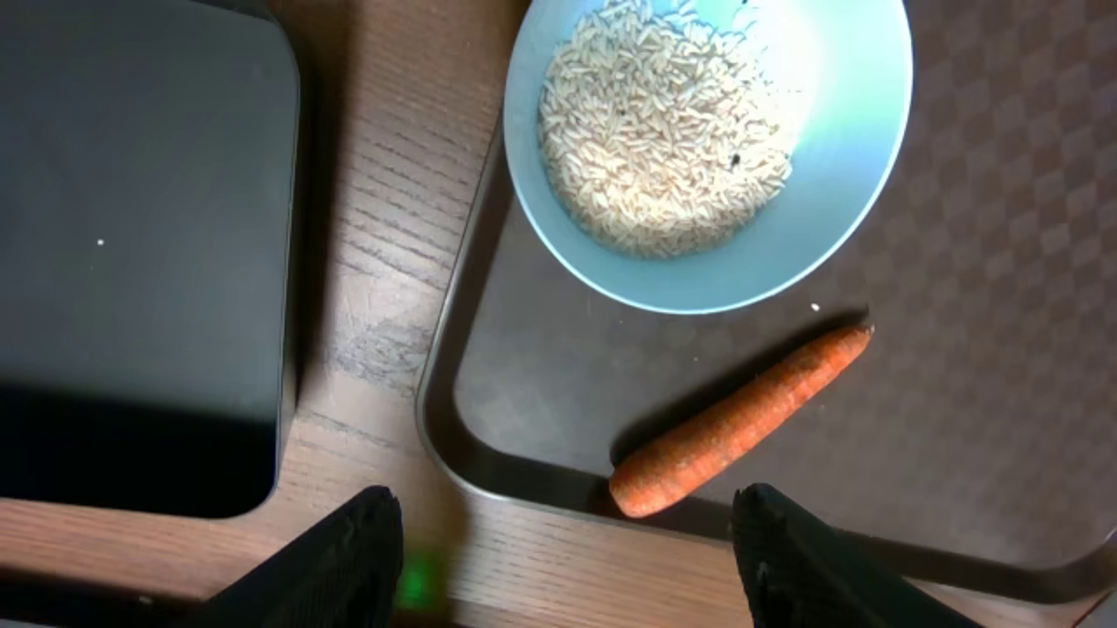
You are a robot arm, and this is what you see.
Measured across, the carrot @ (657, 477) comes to 2.2 centimeters.
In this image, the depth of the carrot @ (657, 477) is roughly 24.3 centimeters.
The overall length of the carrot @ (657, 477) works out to 12.7 centimeters.
